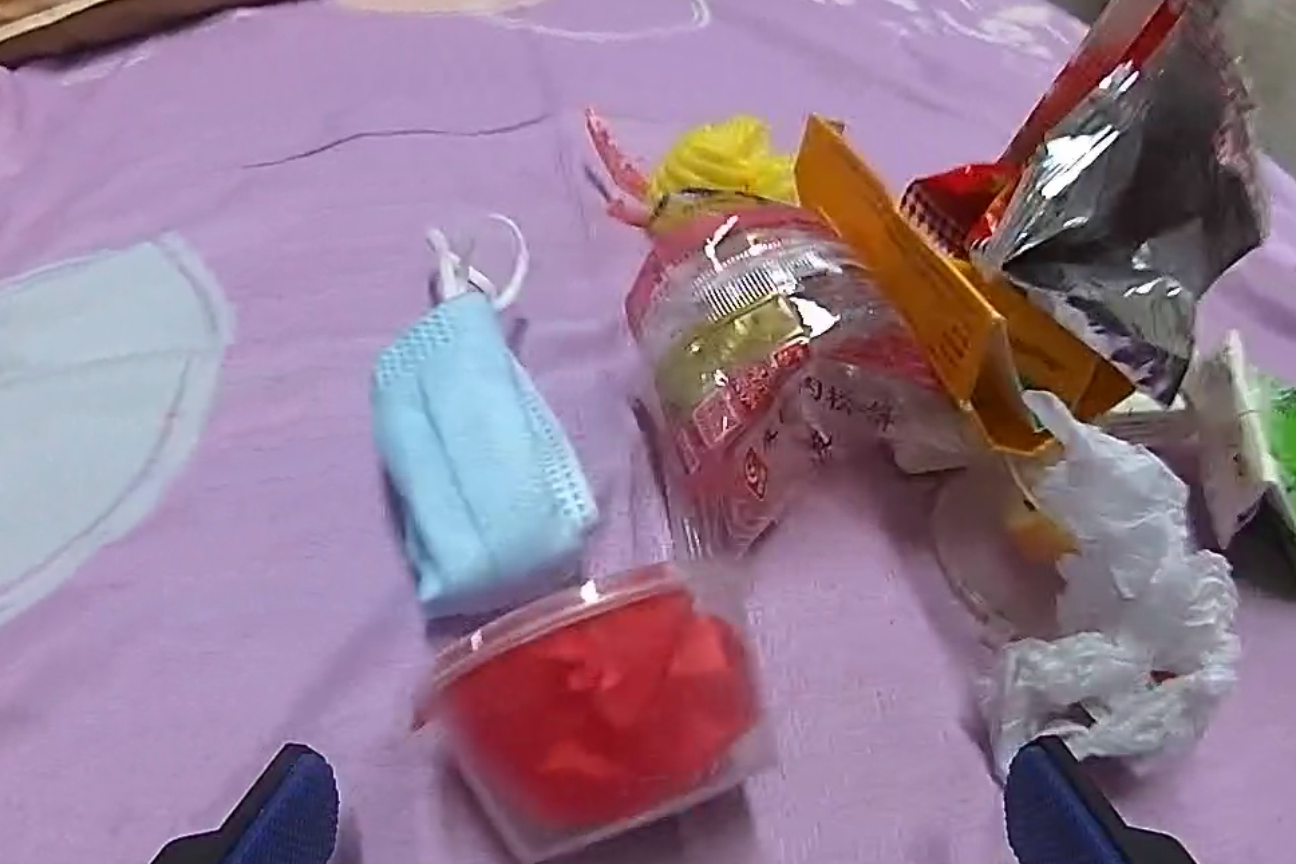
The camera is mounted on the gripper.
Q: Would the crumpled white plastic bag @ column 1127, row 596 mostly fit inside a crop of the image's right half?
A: yes
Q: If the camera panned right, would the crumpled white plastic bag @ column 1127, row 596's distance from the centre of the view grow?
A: no
